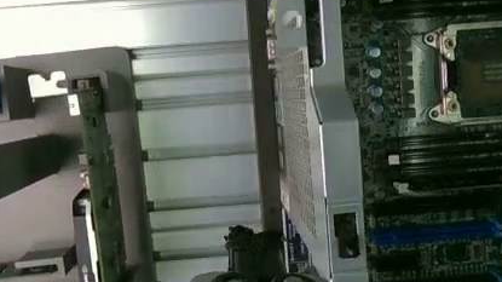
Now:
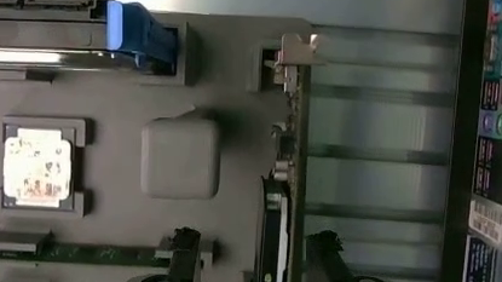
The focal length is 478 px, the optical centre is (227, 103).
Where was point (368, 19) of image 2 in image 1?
[175, 38]
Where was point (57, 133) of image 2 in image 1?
out of view
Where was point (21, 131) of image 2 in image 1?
out of view
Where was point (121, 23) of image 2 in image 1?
out of view
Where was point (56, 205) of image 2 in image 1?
out of view
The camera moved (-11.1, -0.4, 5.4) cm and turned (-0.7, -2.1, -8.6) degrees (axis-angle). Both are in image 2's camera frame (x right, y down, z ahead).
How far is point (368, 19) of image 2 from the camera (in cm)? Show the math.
In image 1: (175, 38)
Lens distortion: small
Corrected for the turn = (175, 38) rotated by (0.7, 2.1, 8.6) degrees = (203, 27)
Disparity in x = 203 - 368 = -165 px
Pixels from centre = 203 - 227 = -24 px
Depth = (focal length · move right - pixels from centre · move ahead) / disparity = (478 · (-11.1) - (-24) · 5.4) / (-165) = (-5305.8 - (-129.6)) / (-165) = -5176.2 / (-165) = 31.4 cm
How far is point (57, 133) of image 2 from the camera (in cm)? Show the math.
In image 1: out of view, so can't triangulate
Estimated depth ≈ 30.3 cm
